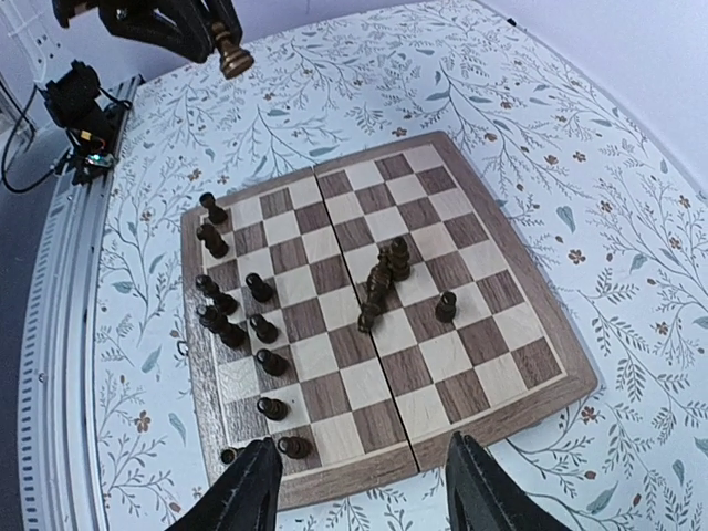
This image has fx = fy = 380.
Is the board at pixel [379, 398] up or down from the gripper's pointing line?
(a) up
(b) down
b
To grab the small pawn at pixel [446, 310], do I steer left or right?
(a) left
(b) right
b
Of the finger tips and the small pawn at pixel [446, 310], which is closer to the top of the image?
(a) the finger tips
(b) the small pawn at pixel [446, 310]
b
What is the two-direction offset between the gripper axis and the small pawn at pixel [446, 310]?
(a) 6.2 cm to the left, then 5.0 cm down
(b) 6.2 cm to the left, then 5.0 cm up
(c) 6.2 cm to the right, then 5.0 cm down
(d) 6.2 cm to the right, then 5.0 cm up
c
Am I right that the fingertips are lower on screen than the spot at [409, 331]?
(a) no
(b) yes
b
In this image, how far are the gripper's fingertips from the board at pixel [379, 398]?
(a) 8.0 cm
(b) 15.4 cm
b
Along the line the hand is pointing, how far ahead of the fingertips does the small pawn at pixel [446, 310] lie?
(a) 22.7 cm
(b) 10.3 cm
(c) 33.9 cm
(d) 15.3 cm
d
